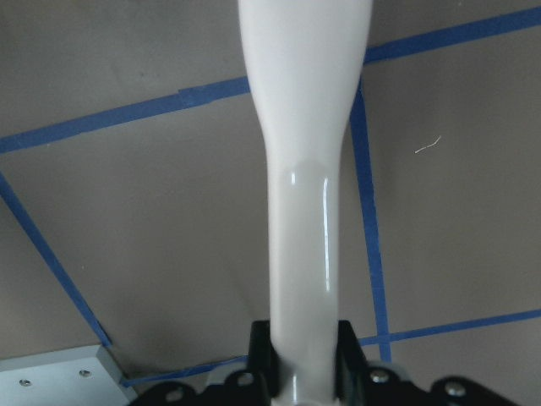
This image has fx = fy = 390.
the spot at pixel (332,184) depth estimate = 13.1cm
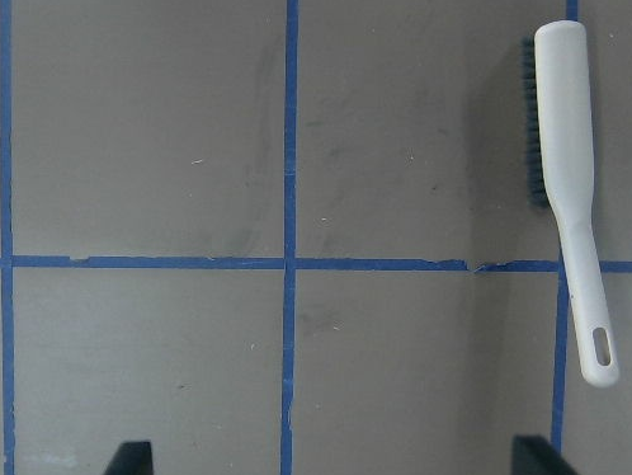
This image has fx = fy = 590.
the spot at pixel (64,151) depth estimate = 49.2cm
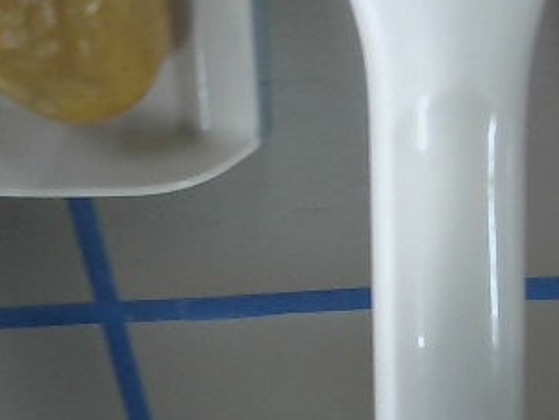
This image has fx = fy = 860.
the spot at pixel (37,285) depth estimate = 33.6cm
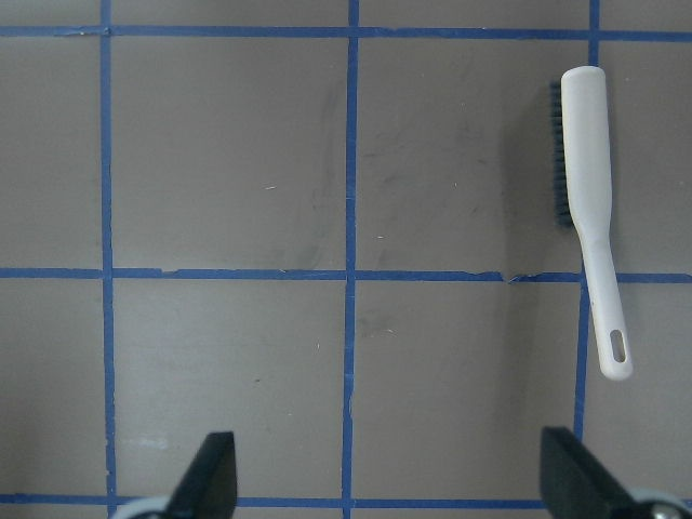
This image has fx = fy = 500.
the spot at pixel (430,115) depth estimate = 49.3cm
